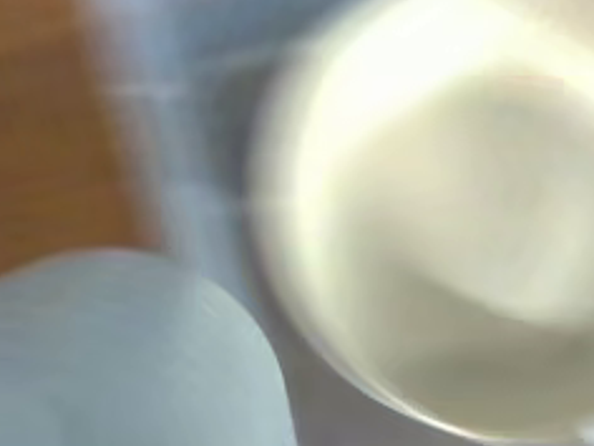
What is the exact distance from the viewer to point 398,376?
361 millimetres

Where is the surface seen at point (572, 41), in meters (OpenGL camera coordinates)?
(0.123, 0.080, -0.368)

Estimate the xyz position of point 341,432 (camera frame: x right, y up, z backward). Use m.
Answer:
(0.022, -0.101, -0.388)

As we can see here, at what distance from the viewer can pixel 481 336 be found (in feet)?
1.244

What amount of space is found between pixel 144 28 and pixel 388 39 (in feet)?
0.350

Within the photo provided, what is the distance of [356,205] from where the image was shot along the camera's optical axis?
1.273 ft

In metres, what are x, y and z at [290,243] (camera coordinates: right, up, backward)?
(-0.002, -0.010, -0.371)

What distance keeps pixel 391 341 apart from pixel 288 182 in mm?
87

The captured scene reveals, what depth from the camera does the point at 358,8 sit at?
0.353 metres

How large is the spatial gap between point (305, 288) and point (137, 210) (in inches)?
3.90

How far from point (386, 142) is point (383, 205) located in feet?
0.097

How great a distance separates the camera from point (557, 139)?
1.246 feet

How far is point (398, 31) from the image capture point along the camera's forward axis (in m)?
0.358

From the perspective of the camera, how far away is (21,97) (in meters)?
0.423

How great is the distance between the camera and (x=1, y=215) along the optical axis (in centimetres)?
40.9

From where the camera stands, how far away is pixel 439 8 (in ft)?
1.167
